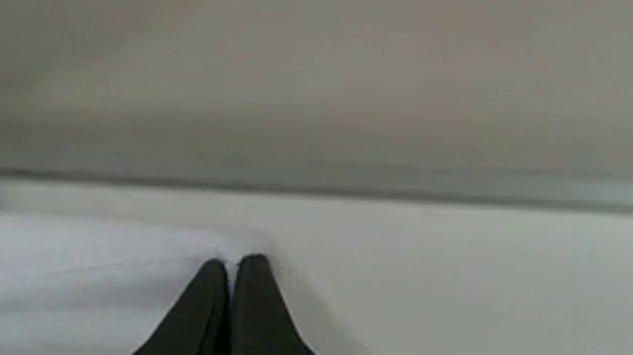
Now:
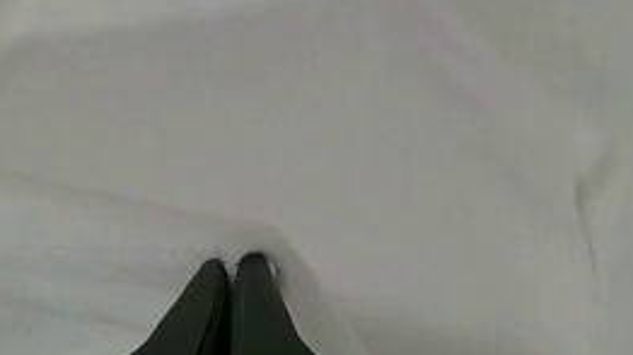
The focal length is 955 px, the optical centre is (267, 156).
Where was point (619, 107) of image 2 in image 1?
out of view
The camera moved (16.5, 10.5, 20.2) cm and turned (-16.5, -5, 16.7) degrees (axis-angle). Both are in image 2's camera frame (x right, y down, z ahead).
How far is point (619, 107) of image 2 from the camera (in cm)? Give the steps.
Match in image 1: out of view, so can't triangulate
Depth ≈ 29.8 cm
